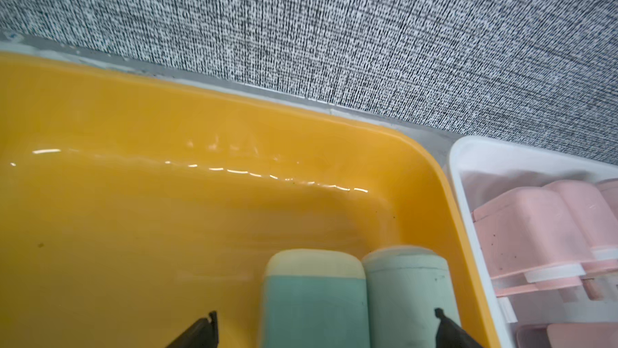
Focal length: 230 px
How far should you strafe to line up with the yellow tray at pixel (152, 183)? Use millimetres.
left: 140 millimetres

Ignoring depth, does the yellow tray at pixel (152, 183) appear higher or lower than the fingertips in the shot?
higher

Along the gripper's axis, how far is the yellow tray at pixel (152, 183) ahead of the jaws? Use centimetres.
11.4 centimetres

